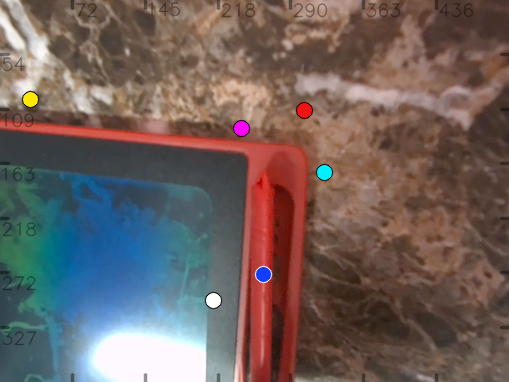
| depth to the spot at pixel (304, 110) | 9 cm. |
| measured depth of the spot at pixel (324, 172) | 10 cm. |
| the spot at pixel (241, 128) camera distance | 10 cm. |
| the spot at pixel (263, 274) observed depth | 9 cm. |
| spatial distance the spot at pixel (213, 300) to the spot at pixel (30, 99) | 8 cm. |
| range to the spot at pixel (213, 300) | 10 cm. |
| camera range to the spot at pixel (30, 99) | 11 cm. |
